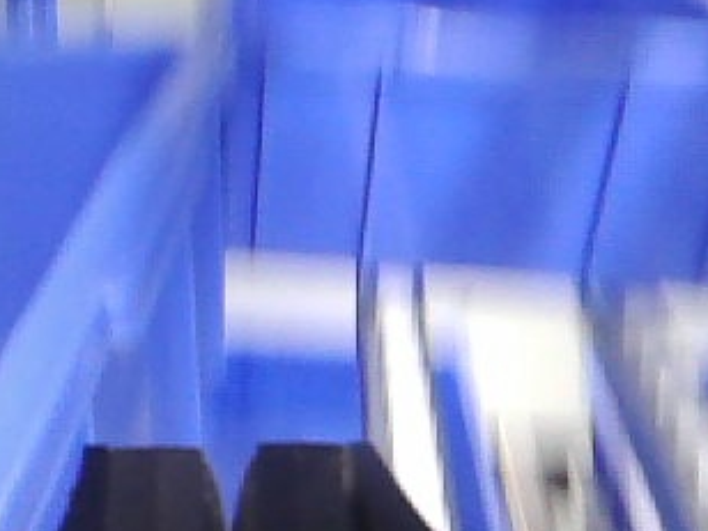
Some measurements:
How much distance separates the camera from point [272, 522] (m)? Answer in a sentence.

The range from the camera to point [272, 522] is 0.101 m.

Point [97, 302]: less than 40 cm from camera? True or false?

True

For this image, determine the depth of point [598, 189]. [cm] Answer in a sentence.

The depth of point [598, 189] is 68.9 cm.

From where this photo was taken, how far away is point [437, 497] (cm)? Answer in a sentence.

In this image, the depth of point [437, 497] is roughly 56.9 cm.

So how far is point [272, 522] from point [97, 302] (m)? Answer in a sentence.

The actual distance between point [272, 522] and point [97, 302] is close to 0.173 m.

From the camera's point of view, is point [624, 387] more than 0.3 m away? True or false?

True

